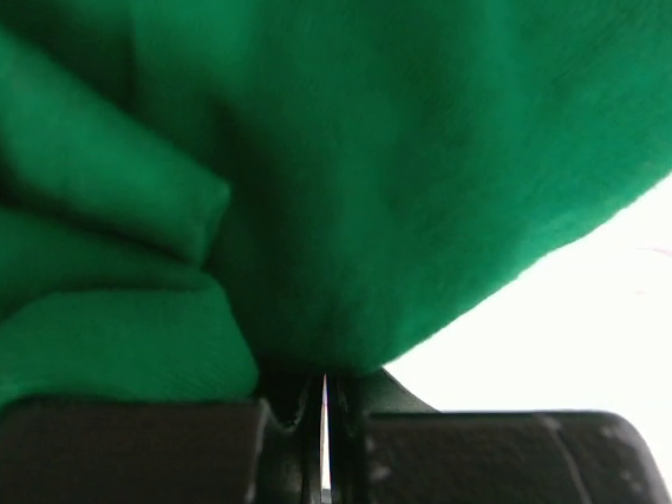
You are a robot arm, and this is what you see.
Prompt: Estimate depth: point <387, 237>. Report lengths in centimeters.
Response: 10.1 cm

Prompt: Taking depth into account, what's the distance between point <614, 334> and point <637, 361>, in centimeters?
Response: 2.1 cm

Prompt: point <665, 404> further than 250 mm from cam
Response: no

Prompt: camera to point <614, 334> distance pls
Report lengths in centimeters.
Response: 15.8 cm

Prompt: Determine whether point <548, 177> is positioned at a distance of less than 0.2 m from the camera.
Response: yes

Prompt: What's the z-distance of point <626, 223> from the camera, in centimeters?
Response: 12.5 cm

